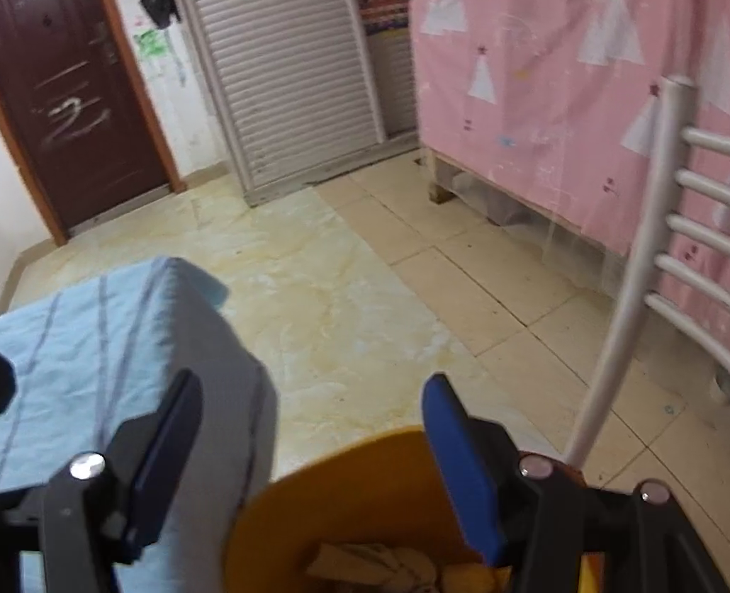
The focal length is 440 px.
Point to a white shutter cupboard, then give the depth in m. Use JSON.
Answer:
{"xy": [275, 37], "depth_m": 1.625}

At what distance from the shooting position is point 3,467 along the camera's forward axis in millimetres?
180

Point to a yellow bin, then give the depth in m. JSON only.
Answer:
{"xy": [304, 511], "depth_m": 0.309}

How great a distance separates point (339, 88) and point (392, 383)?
4.699 ft

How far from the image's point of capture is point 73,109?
6.162 feet

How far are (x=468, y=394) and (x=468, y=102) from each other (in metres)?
0.893

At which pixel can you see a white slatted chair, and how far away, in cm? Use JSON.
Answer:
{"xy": [662, 197], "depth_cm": 27.3}

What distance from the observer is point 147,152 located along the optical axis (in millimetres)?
2220

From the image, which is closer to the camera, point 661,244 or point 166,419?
point 166,419

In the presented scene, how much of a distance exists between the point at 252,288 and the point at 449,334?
2.397ft

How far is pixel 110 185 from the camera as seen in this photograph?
7.253 feet

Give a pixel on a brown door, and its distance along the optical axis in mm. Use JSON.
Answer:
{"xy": [64, 92], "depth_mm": 1801}

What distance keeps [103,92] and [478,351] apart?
2.296 meters

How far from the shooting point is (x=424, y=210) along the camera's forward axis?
1747 millimetres

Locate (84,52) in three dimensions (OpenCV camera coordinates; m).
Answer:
(-1.497, -1.341, 1.745)

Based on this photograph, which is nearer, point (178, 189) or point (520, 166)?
point (520, 166)

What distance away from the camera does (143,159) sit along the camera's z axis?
7.305ft

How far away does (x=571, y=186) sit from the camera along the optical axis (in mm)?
1054

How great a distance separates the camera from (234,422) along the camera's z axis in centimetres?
31.9

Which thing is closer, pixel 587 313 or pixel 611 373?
pixel 611 373

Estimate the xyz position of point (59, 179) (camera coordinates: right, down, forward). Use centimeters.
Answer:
(-176.6, -67.9, 202.8)
